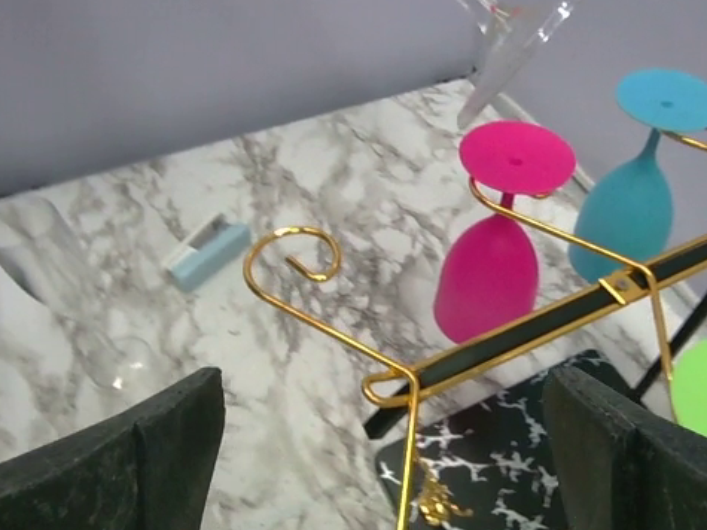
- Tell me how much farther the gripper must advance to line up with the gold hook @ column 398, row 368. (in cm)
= 7.8
